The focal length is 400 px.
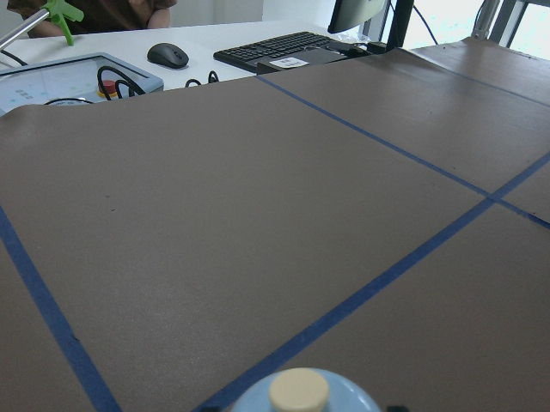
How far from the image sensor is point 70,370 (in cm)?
21.7

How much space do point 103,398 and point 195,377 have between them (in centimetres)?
4.8

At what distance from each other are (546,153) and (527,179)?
4.11 inches

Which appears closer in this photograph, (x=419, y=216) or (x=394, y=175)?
(x=419, y=216)

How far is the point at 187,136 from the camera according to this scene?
0.449 metres

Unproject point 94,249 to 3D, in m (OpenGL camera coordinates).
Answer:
(-0.132, -0.031, -0.293)

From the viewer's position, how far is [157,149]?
41.7 centimetres

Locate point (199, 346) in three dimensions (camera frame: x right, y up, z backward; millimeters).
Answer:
(-45, -83, -239)

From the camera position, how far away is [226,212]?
34.6cm

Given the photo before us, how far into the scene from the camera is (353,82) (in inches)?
26.26

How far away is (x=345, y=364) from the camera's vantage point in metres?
0.240

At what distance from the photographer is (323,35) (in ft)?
4.099

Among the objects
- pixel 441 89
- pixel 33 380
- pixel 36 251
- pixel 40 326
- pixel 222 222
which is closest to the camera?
pixel 33 380

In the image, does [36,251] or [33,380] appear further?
[36,251]

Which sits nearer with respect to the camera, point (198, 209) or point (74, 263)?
point (74, 263)

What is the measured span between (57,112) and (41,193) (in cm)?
16.2

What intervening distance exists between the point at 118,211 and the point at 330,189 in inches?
7.75

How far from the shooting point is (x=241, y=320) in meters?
0.257

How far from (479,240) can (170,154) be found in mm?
307

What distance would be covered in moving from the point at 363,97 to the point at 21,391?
55.8cm

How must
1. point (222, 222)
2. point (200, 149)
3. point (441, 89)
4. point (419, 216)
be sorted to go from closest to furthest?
point (222, 222) < point (419, 216) < point (200, 149) < point (441, 89)

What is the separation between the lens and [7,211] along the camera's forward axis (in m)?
0.315

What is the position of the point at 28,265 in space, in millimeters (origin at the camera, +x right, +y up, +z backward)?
(-169, -40, -273)
